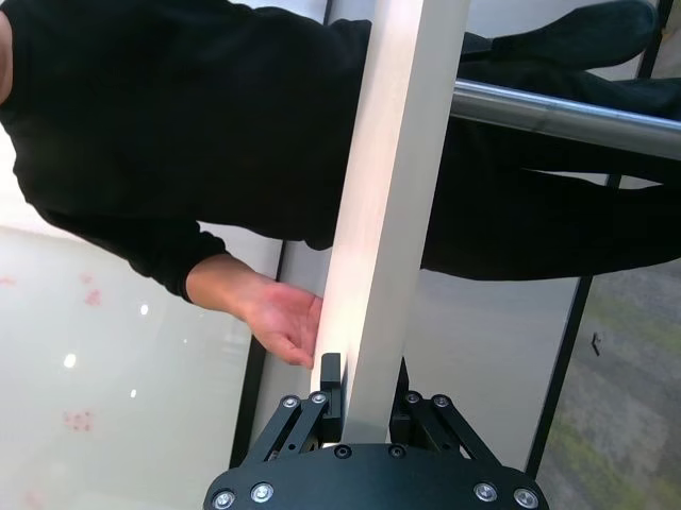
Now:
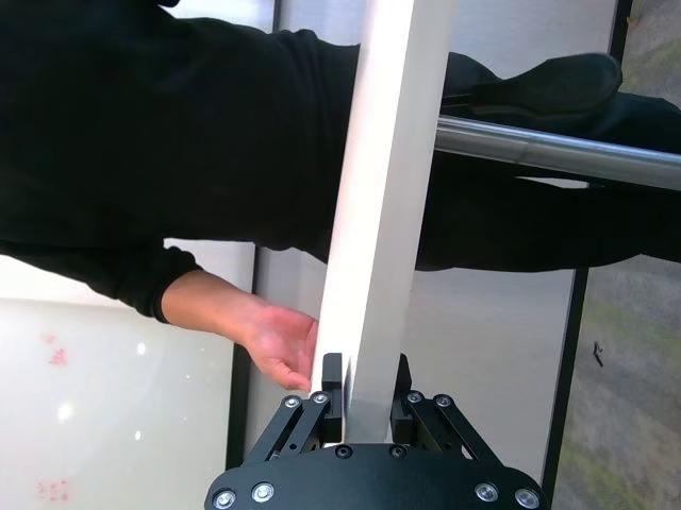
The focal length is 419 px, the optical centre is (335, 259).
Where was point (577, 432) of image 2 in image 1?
[567, 415]
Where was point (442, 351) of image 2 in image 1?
[450, 328]
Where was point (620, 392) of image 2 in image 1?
[613, 379]
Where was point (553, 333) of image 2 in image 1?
[556, 322]
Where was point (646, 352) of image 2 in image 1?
[642, 343]
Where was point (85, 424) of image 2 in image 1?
[111, 362]
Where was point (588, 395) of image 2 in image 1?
[582, 382]
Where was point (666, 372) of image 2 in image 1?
[659, 362]
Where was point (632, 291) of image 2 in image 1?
[635, 287]
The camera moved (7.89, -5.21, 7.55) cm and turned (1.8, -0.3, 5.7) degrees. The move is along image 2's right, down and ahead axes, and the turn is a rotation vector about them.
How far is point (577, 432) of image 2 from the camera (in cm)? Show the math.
Match in image 1: (567, 415)
Lens distortion: small
With the camera's turn undone = (567, 415) rotated by (-1.8, 0.3, -5.7) degrees = (588, 406)
Disparity in y = 406 − 432 = -26 px
Pixels from centre = 406 − 259 = 147 px
Depth = (focal length × move down − pixels from centre × move ahead) / disparity = (419 × (-5.21) − 147 × 7.55) / (-26) = (-2182.99 − 1109.85) / (-26) = -3292.84 / (-26) = 126.6 cm
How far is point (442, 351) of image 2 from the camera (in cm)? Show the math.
Match in image 1: (450, 328)
Lens distortion: small
With the camera's turn undone = (450, 328) rotated by (-1.8, 0.3, -5.7) degrees = (460, 330)
Disparity in y = 330 − 351 = -21 px
Pixels from centre = 330 − 259 = 71 px
Depth = (focal length × move down − pixels from centre × move ahead) / disparity = (419 × (-5.21) − 71 × 7.55) / (-21) = (-2182.99 − 536.05) / (-21) = -2719.04 / (-21) = 129.5 cm
